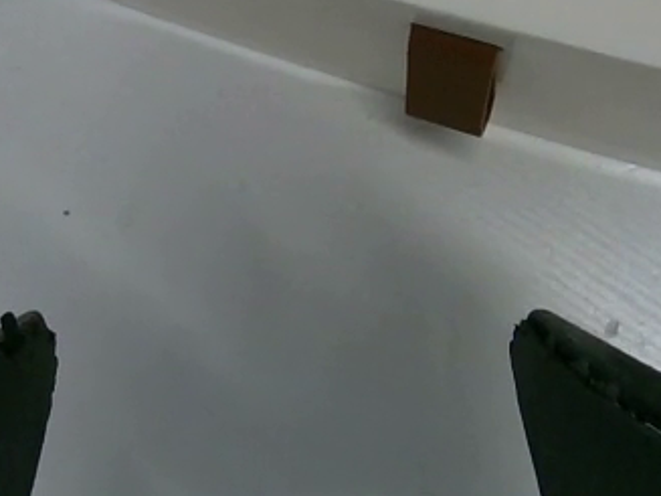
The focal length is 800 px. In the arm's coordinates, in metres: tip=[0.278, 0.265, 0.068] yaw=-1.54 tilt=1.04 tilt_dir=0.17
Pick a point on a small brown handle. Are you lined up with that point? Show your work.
Small brown handle: pixel (453, 79)
Spot straight below the gripper: (350, 338)
Gap right in the picture ≈ 0.033 m
Gap up in the picture ≈ 0.056 m
Picture right, in the arm's axes = (cos(yaw), sin(yaw)) = (cos(-1.54), sin(-1.54)) = (0.031, -1.000)
Picture up, in the arm's axes = (-sin(yaw), cos(yaw)) = (1.000, 0.031)
Move = gap right × picture right + gap up × picture up = 0.033 × (0.031, -1.000) + 0.056 × (1.000, 0.031) = (0.057, -0.031) m
New position = tip + move = (0.278, 0.265) + (0.057, -0.031) = (0.335, 0.234) m
Distance to move = √(0.057² + (-0.031)²) = 0.065 m
Lined up (within 0.02 m)? 0.065 ≥ 0.02, so no
